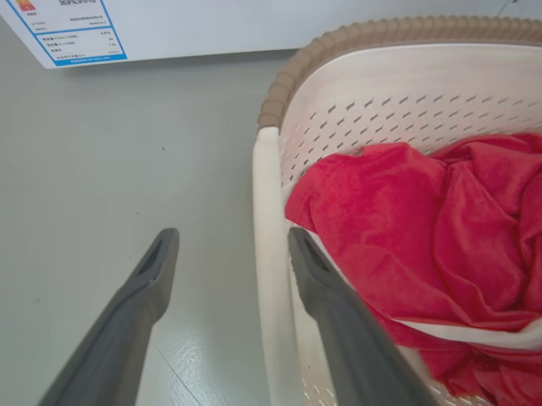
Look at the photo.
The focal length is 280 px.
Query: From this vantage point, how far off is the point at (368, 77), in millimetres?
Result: 165 mm
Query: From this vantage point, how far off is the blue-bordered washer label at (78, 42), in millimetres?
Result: 203 mm
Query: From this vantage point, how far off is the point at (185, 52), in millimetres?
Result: 236 mm
